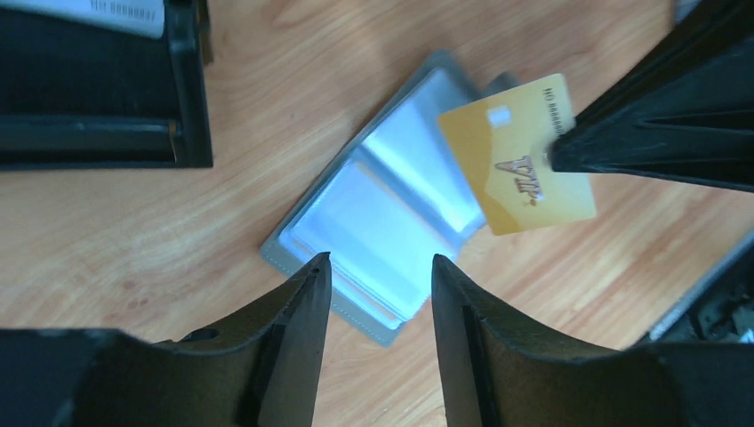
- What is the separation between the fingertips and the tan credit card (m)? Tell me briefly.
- About 0.081 m from the tan credit card.
